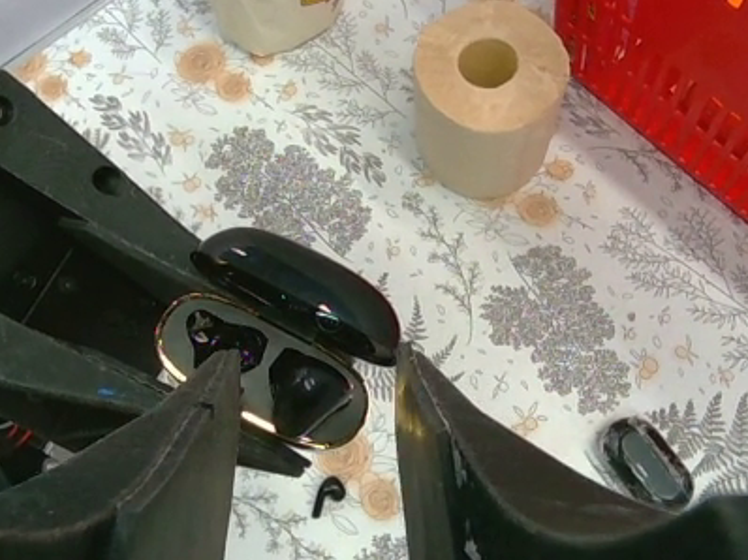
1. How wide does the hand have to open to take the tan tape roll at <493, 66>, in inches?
Probably around 3.8 in.
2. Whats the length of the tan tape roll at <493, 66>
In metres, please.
About 0.144 m, I think.
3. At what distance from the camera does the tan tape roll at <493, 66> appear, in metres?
Approximately 0.516 m.
